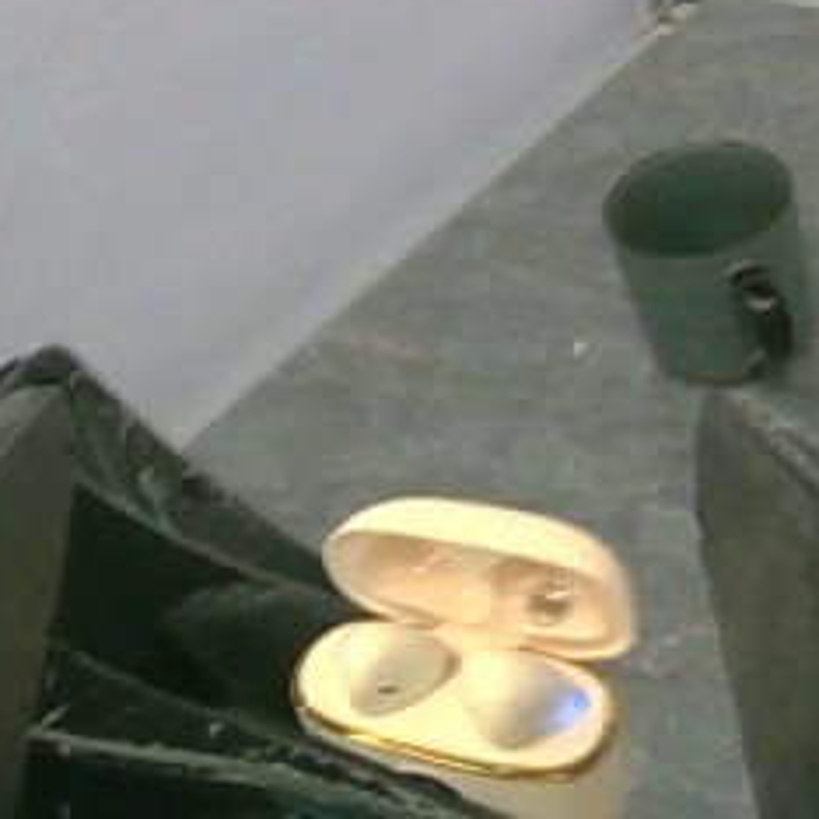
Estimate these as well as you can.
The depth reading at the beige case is nine inches.
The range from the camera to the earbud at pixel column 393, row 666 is nine inches.
